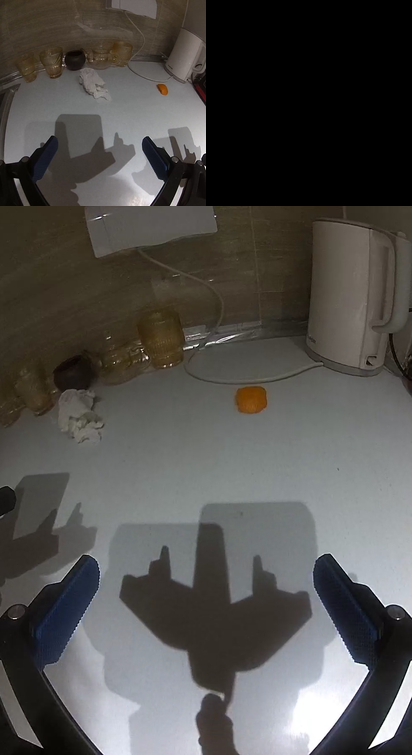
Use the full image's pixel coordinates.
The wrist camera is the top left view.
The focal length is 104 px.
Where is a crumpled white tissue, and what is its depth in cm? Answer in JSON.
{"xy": [94, 85], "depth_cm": 24.0}
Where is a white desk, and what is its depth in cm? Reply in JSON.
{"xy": [127, 114], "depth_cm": 23.9}
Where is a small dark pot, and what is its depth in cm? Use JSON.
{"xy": [75, 60], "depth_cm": 29.6}
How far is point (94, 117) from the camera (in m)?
0.229
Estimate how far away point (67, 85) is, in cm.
28.6
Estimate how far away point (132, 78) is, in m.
0.330
